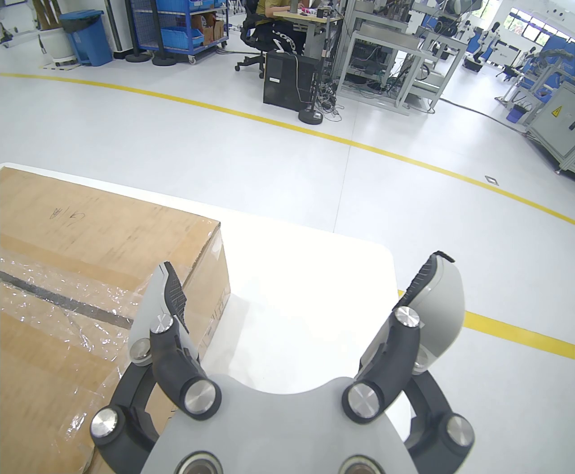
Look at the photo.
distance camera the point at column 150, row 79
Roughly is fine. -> Its depth is about 229 cm.
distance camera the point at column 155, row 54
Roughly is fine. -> Its depth is about 262 cm.
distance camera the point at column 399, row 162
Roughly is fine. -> Its depth is about 191 cm.
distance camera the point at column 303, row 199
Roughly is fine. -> Its depth is about 145 cm.
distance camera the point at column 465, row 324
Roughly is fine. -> Its depth is about 109 cm.
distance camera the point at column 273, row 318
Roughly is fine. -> Its depth is about 34 cm.
